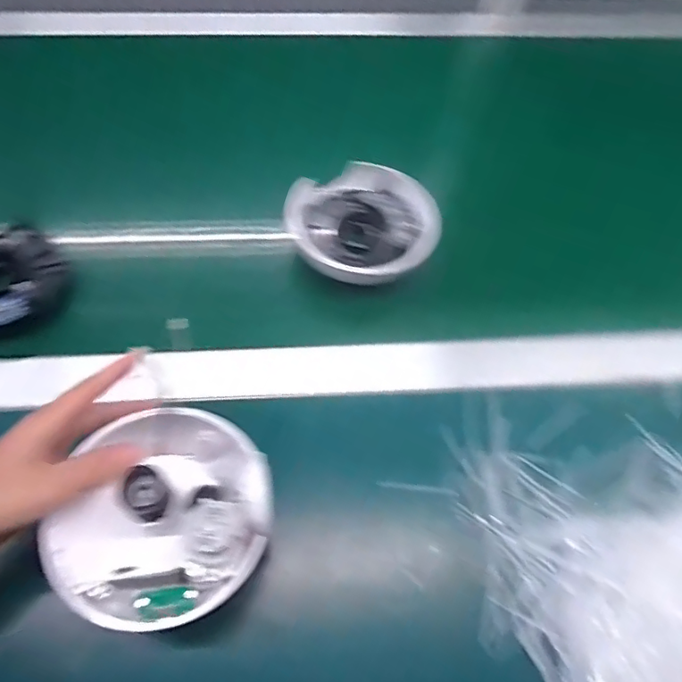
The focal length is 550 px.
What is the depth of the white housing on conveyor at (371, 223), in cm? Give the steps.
Endpoints: (282, 222), (441, 222)
Physical size ≈ 13.7 cm
Size in pixels = 441 − 282 = 159 px
Distance from the camera = focal length × physical size ÷ size in pixels = 550 × 13.7 ÷ 159 = 47.4 cm
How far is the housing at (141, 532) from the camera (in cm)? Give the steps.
Endpoints: (40, 522), (273, 522)
Physical size ≈ 12.7 cm
Size in pixels = 273 − 40 = 233 px
Distance from the camera = focal length × physical size ÷ size in pixels = 550 × 12.7 ÷ 233 = 30.0 cm
